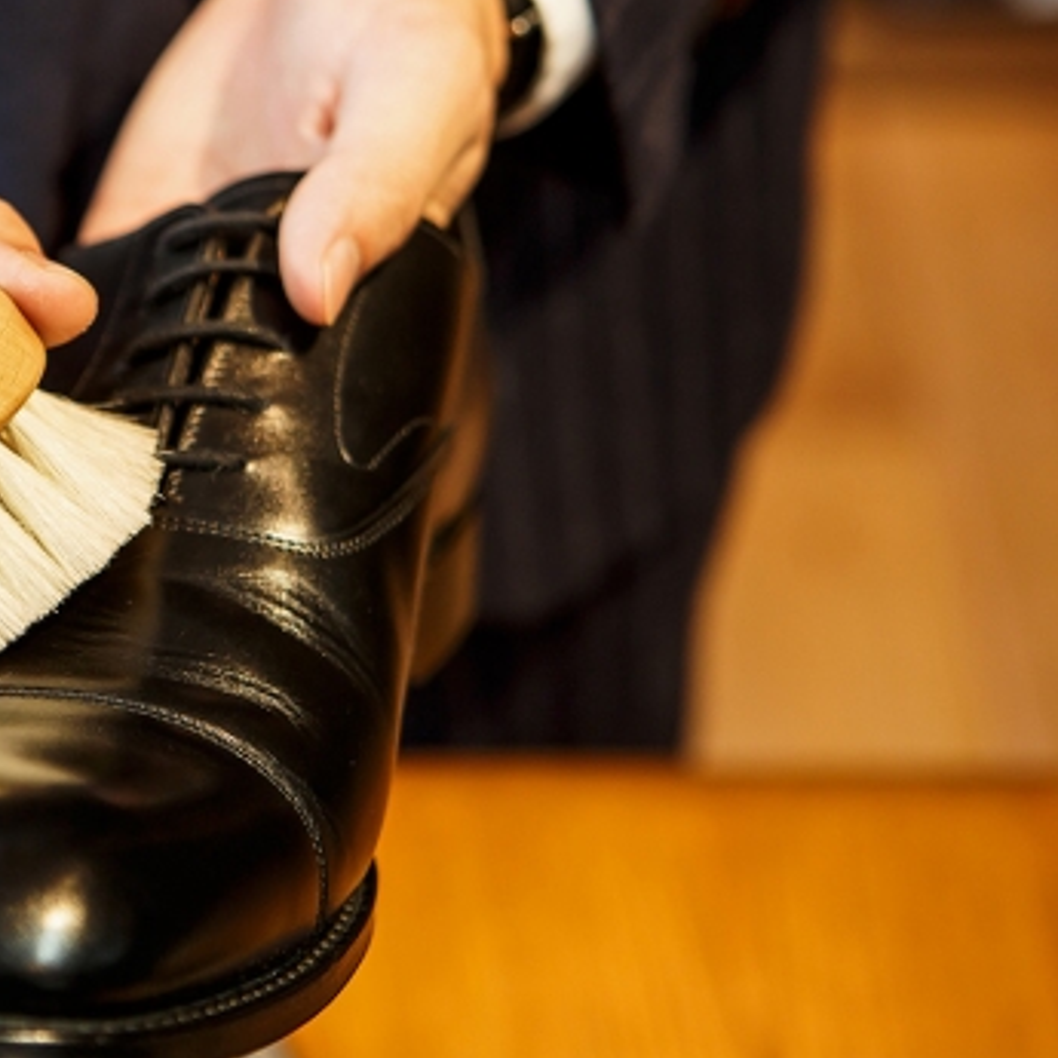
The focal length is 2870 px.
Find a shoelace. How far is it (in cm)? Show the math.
Location: (200, 329)
Edges: (170, 467), (231, 213)
Size in pixels = sqrt((231 - 170)**2 + (467 - 213)**2) = 261 px
Real size ~ 5.2 cm
Depth = focal length * real size / size in pixels = 2870 * 5.2 / 261 = 57.2 cm
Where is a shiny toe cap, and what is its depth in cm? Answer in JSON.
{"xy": [35, 854], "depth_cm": 46.8}
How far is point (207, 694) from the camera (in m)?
0.50
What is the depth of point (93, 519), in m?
0.53
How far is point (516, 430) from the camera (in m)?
0.83
